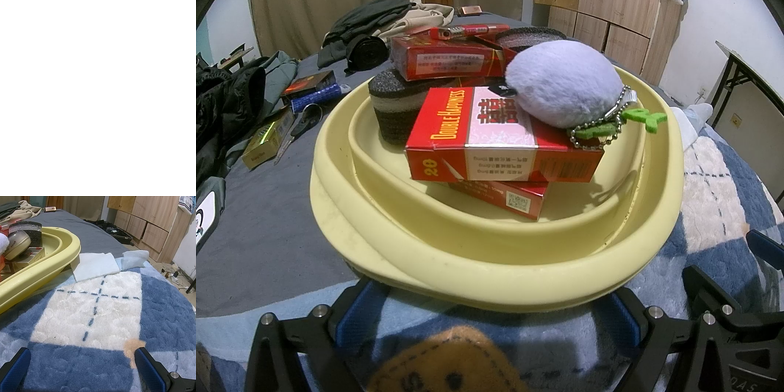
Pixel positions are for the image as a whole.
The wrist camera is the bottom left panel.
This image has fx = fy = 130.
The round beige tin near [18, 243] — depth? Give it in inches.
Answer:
5.3 inches
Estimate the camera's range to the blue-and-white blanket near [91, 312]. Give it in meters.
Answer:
0.127 meters
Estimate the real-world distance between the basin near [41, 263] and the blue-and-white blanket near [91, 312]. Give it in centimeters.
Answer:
7.7 centimeters
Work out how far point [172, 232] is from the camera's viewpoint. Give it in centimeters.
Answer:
116.3 centimeters
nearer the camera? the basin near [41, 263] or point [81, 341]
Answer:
point [81, 341]
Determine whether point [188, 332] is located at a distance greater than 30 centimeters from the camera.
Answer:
no
